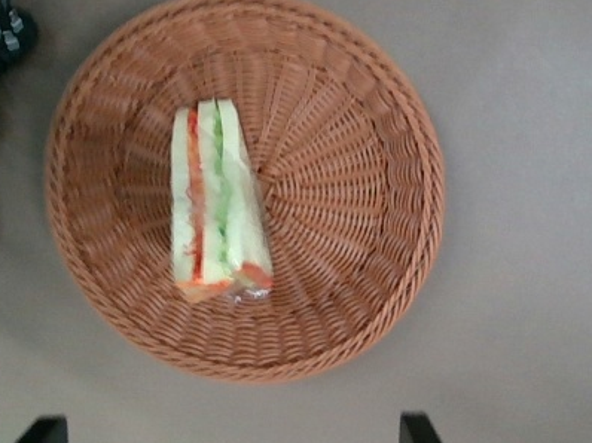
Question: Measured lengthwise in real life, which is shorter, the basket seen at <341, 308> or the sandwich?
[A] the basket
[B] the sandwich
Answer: B

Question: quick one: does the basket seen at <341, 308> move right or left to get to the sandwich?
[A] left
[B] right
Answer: A

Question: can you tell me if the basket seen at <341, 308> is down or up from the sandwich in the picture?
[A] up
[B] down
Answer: B

